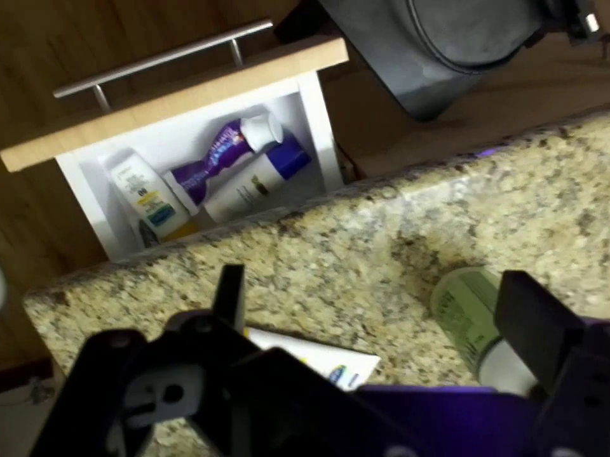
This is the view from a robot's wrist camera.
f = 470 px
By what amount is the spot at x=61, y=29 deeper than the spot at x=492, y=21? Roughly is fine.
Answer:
0.60 meters
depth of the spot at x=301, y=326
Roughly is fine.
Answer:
0.44 meters
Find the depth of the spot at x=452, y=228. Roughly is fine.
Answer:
0.42 meters
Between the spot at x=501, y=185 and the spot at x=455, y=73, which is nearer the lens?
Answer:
the spot at x=501, y=185
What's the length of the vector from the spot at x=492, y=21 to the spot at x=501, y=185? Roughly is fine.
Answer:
0.17 meters
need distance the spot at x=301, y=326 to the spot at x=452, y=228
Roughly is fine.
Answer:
0.17 meters
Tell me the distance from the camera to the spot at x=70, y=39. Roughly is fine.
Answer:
1.07 meters
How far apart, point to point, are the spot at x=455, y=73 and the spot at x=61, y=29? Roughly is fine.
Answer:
0.97 meters
